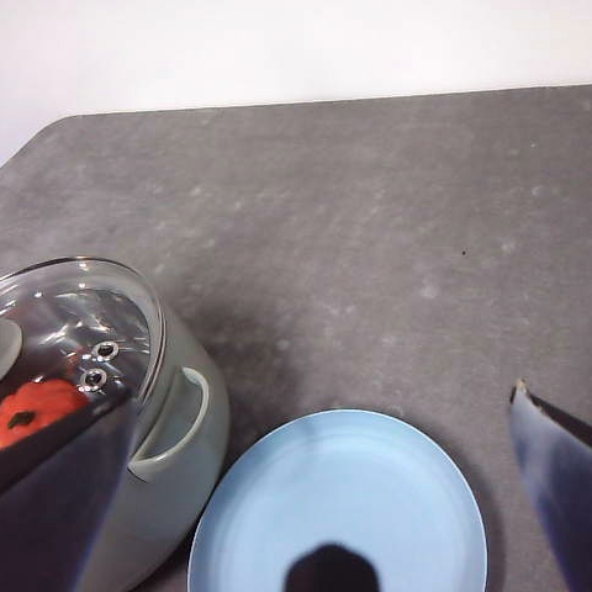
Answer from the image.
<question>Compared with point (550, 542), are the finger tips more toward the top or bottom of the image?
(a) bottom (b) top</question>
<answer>b</answer>
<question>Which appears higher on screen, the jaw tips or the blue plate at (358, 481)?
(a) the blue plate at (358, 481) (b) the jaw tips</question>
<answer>b</answer>
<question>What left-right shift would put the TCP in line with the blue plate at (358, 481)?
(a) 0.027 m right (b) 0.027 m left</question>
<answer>a</answer>
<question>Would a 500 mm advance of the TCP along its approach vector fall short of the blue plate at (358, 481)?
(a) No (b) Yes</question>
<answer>a</answer>
